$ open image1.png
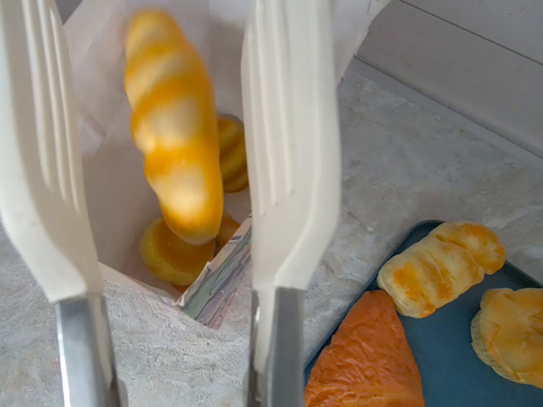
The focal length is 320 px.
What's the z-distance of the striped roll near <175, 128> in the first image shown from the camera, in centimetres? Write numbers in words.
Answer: sixteen centimetres
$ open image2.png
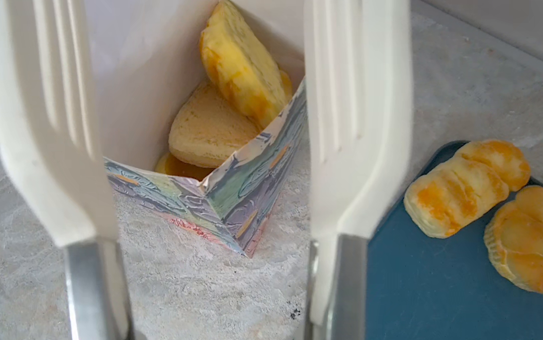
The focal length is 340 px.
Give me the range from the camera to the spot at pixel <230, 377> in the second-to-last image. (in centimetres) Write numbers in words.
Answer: thirty-four centimetres
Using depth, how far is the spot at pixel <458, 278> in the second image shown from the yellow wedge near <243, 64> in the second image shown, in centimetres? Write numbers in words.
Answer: twenty-nine centimetres
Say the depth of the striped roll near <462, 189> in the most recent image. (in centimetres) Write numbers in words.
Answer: thirty-five centimetres
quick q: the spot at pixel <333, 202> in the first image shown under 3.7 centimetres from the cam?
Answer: no
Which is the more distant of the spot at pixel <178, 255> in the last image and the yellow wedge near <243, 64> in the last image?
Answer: the spot at pixel <178, 255> in the last image
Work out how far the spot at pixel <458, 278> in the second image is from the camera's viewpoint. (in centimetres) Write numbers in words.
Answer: thirty-seven centimetres
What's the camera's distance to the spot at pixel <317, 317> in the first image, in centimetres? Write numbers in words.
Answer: thirty-eight centimetres
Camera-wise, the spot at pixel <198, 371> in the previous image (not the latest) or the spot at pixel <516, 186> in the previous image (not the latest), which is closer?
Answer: the spot at pixel <198, 371> in the previous image (not the latest)
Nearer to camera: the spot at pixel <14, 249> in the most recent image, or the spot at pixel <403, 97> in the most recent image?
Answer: the spot at pixel <403, 97> in the most recent image
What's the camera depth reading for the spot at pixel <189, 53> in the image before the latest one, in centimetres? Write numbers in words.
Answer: seventeen centimetres
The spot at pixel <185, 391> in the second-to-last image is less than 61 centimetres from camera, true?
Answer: yes
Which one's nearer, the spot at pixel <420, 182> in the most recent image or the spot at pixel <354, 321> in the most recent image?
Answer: the spot at pixel <354, 321> in the most recent image
